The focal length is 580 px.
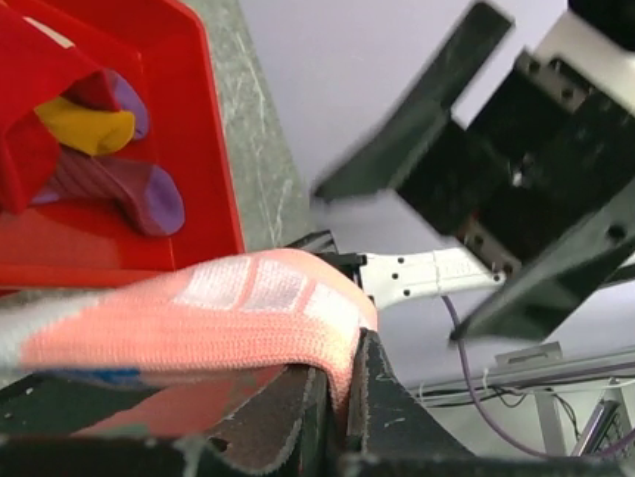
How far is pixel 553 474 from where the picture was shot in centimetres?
3.1

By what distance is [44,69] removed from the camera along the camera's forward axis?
403 mm

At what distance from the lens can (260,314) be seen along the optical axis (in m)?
0.12

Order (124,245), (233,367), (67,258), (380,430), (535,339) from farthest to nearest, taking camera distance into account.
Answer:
(124,245), (67,258), (535,339), (233,367), (380,430)

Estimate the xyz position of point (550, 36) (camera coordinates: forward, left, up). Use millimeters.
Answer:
(265, -109, 95)

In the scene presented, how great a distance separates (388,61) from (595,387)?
22.15 inches

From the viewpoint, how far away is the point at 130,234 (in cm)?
54.8

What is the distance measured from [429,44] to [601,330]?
50.1 centimetres

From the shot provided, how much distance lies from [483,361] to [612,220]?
28.27 inches

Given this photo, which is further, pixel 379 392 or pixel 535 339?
pixel 535 339

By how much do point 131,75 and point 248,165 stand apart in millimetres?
209

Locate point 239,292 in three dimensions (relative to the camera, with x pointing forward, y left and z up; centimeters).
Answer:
(13.0, 1.7, -1.2)

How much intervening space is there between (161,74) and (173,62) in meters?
0.02

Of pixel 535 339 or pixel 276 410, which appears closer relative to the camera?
pixel 276 410

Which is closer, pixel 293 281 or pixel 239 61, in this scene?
pixel 293 281

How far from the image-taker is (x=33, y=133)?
423 mm

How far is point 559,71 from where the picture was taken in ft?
0.85

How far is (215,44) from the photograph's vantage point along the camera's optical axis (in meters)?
0.80

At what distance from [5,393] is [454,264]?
0.42m

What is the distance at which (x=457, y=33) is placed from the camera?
0.852ft

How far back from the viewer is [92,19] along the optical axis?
574 mm

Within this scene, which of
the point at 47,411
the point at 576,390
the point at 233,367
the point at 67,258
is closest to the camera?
the point at 233,367

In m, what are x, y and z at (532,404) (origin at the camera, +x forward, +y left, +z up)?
(0.849, -0.332, -0.256)
